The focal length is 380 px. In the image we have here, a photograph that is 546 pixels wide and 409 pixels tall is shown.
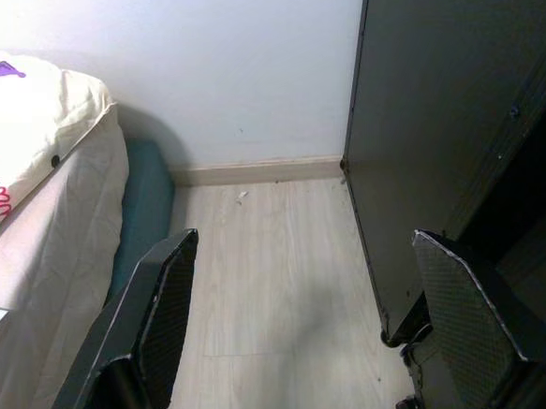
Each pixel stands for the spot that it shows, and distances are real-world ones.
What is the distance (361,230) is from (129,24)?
0.623 metres

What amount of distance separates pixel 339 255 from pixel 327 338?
0.192 meters

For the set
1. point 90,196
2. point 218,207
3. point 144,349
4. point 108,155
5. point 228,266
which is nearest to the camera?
point 144,349

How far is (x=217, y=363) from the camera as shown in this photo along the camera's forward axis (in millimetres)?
792

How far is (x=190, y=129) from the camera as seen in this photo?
0.918 m

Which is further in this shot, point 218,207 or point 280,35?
point 218,207

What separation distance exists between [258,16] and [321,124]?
29.7 cm

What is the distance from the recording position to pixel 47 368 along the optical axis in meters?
0.525

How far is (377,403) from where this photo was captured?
28.33 inches

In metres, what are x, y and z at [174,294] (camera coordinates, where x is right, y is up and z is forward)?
(-0.022, -0.020, 0.088)

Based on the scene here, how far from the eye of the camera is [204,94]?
841mm

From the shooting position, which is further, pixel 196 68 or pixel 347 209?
pixel 347 209

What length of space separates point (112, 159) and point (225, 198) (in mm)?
337

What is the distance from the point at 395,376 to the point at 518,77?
25.05 inches

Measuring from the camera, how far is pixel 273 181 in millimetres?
1046

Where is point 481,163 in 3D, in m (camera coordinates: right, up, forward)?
(0.176, 0.034, 0.327)

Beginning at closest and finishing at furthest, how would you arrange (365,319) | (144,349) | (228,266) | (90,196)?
(144,349) < (90,196) < (365,319) < (228,266)

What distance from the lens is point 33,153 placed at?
58.4 cm

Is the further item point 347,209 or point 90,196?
point 347,209

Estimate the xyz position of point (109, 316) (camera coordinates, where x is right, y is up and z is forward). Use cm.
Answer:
(-3.1, -2.1, 7.4)

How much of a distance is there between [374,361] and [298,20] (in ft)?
2.192

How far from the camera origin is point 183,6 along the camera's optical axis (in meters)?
0.691

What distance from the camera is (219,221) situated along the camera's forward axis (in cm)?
98.9
